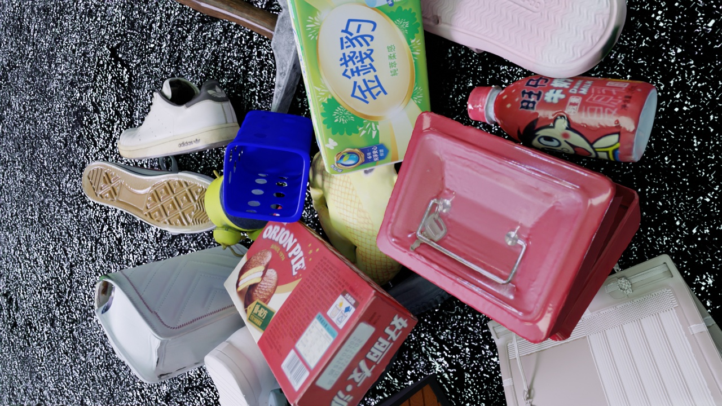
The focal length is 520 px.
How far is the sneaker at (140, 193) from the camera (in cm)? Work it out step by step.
Opposite edges: (84, 190), (204, 205)
Real span across the view ≈ 18.0 cm
Span in pixels = √((204 − 84)² + (205 − 190)²) = 121 px
Depth = focal length × real span / span in pixels = 520 × 18.0 / 121 = 77.4 cm
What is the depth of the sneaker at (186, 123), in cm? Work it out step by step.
Opposite edges: (117, 143), (239, 125)
Real span across the view ≈ 17.3 cm
Span in pixels = √((239 − 117)² + (143 − 125)²) = 123 px
Depth = focal length × real span / span in pixels = 520 × 17.3 / 123 = 73.1 cm
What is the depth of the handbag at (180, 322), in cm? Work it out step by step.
Opposite edges: (97, 319), (243, 320)
Real span across the view ≈ 18.4 cm
Span in pixels = √((243 − 97)² + (320 − 319)²) = 146 px
Depth = focal length × real span / span in pixels = 520 × 18.4 / 146 = 65.5 cm
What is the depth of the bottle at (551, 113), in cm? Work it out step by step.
Opposite edges: (468, 103), (652, 123)
Real span across the view ≈ 14.9 cm
Span in pixels = √((652 − 468)² + (123 − 103)²) = 185 px
Depth = focal length × real span / span in pixels = 520 × 14.9 / 185 = 41.9 cm
